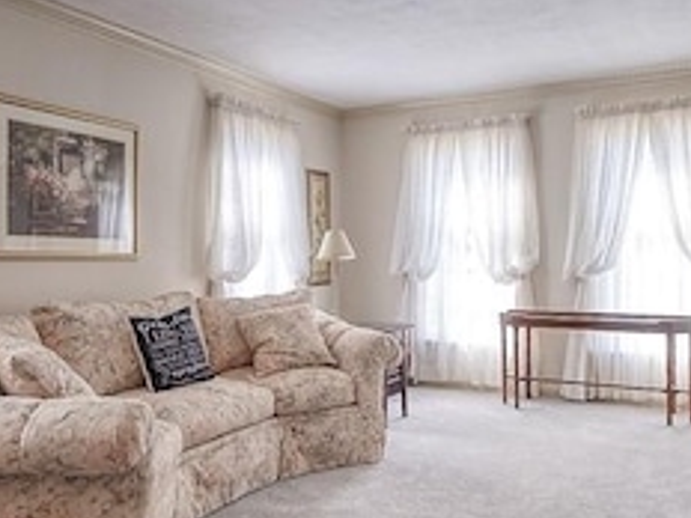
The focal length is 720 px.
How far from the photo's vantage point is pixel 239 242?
5128 millimetres

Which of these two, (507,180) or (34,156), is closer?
(34,156)

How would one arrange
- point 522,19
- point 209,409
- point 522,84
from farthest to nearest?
point 522,84
point 522,19
point 209,409

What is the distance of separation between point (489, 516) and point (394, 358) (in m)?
1.26

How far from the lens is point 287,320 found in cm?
437

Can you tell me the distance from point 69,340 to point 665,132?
433cm

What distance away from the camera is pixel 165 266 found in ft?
15.2

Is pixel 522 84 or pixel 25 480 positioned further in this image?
pixel 522 84

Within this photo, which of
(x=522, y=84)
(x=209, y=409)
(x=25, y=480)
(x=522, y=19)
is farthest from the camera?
(x=522, y=84)

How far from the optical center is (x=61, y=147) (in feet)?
12.6

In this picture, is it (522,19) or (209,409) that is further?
(522,19)

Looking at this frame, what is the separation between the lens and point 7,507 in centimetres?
231

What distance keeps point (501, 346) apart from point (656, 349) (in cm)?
115

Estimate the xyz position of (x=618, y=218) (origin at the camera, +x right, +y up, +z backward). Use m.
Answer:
(2.09, 0.32, -5.48)

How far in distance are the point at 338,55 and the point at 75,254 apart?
7.02 ft

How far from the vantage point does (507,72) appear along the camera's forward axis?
5.30 m

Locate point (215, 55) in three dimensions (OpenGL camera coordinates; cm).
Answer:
(-87, 139, -477)

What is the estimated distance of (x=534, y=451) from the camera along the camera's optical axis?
4.28 meters

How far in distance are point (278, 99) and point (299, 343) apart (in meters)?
2.34

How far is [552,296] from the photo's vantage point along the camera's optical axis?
230 inches

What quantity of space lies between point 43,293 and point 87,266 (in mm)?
335

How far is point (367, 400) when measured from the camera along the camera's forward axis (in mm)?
4121

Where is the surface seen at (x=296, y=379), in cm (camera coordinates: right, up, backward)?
(-27, -65, -400)
